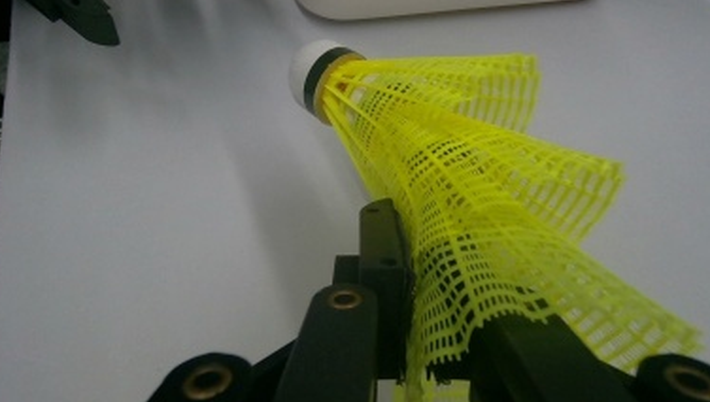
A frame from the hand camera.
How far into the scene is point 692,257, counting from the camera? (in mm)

~173 millimetres.

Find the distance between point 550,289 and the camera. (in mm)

~69 millimetres.

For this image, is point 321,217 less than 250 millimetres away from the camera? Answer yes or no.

Yes.

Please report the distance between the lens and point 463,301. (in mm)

~71 millimetres.

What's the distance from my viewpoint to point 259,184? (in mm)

~181 millimetres.

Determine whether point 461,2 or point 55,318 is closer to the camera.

Point 55,318.

